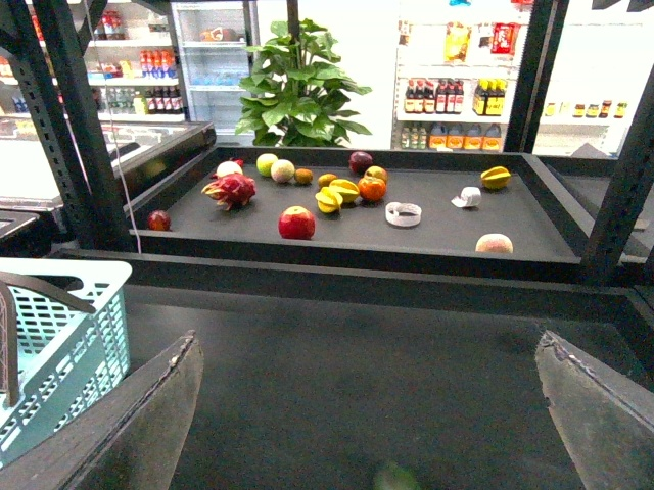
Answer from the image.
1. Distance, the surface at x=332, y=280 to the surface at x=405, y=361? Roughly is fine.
~0.21 m
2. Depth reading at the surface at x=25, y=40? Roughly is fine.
I'd estimate 0.70 m.
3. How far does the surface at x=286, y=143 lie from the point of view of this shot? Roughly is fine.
Roughly 2.25 m from the viewpoint.
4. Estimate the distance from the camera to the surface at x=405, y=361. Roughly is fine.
I'd estimate 0.68 m.
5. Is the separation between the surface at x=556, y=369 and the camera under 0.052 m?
no
